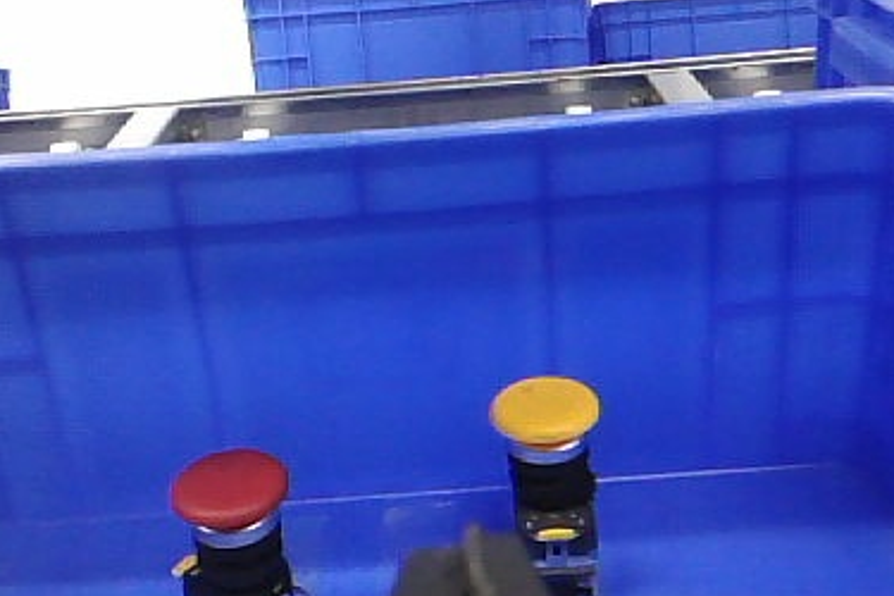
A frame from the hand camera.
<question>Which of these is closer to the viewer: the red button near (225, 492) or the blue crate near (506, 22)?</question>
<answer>red button</answer>
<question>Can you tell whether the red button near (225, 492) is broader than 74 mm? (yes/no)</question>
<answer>no</answer>
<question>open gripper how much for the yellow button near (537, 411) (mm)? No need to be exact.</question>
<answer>36</answer>
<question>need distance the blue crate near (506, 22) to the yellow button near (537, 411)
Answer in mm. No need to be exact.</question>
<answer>955</answer>
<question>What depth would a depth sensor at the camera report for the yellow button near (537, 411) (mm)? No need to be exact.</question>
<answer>394</answer>
